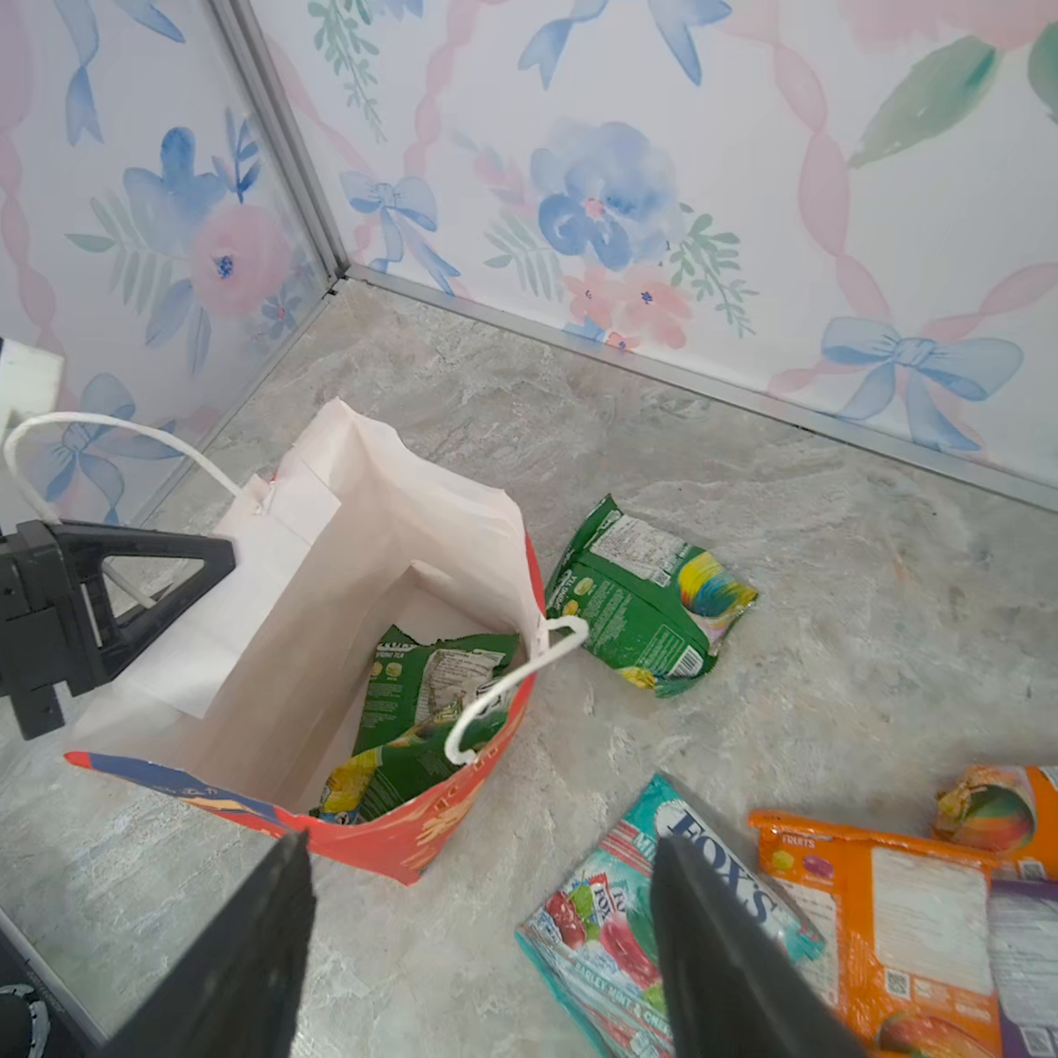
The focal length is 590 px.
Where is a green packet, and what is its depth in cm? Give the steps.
Pixel: (659, 600)
Edges: (566, 549), (718, 649)
Size in pixels = sqrt((718 - 566)^2 + (649 - 549)^2) = 182 px
Actual size ≈ 14.8 cm
Depth = focal length * actual size / size in pixels = 590 * 14.8 / 182 = 48.0 cm
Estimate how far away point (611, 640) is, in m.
0.482
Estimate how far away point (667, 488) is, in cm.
57.6
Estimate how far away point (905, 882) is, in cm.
36.8
